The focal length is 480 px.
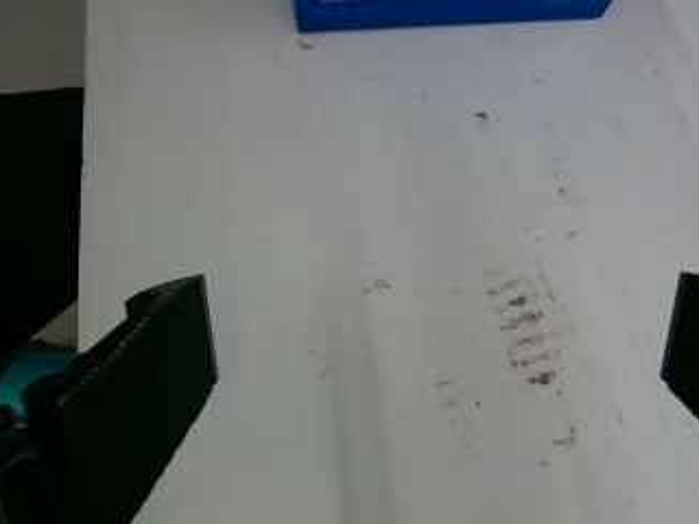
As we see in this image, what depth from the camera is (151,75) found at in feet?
1.07

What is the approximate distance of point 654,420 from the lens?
248mm

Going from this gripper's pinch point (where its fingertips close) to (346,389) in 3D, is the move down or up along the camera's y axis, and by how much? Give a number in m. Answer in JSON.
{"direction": "down", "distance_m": 0.061}

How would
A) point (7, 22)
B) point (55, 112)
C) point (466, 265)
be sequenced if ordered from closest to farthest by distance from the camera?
point (466, 265)
point (55, 112)
point (7, 22)

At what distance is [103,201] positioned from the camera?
0.944 ft

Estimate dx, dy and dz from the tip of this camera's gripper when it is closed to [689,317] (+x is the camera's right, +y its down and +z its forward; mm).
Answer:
(47, 4, -26)

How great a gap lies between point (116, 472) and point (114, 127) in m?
0.29

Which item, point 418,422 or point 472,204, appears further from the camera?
point 472,204

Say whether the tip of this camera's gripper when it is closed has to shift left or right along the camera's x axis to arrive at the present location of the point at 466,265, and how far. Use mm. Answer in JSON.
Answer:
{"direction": "right", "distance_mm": 52}

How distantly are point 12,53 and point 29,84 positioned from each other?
108 millimetres

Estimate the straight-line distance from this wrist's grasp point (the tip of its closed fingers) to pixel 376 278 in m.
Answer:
0.16

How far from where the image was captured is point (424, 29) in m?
0.35

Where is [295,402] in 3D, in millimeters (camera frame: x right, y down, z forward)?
(-27, 72, 247)

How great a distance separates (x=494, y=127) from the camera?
12.57 inches

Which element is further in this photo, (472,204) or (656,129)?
(656,129)

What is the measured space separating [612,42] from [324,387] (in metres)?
0.34

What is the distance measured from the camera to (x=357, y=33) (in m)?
0.35

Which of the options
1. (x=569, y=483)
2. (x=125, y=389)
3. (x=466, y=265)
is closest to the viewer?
(x=125, y=389)

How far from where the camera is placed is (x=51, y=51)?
3.859 ft

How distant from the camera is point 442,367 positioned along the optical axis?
255 mm

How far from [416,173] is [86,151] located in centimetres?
20.3

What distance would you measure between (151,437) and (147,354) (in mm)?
13

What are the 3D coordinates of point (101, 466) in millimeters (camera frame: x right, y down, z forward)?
(-33, 28, 66)

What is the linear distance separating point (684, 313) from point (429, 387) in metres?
0.17

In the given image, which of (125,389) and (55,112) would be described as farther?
(55,112)

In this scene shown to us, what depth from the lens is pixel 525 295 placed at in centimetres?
27.3

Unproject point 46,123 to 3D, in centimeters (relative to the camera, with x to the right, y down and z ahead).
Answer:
(-24.8, -11.4, 40.9)
